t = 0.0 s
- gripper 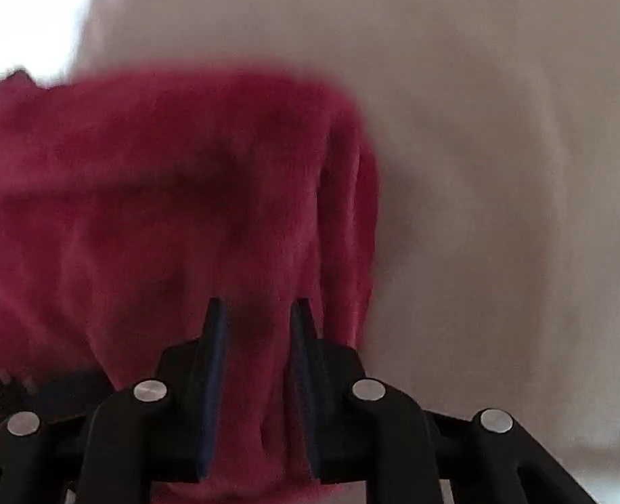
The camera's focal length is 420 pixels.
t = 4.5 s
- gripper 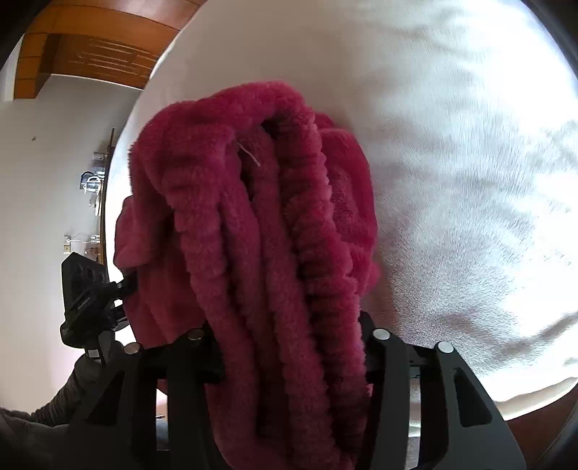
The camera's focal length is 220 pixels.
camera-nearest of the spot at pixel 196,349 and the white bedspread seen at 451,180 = the spot at pixel 196,349
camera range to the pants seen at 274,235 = 7.8 cm
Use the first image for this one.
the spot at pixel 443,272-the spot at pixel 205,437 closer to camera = the spot at pixel 205,437
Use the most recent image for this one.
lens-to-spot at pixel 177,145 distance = 6.7 cm
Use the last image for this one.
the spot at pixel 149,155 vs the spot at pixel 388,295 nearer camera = the spot at pixel 149,155
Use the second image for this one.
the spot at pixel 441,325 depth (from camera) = 10.1 cm
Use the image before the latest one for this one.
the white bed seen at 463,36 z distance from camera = 16.8 cm
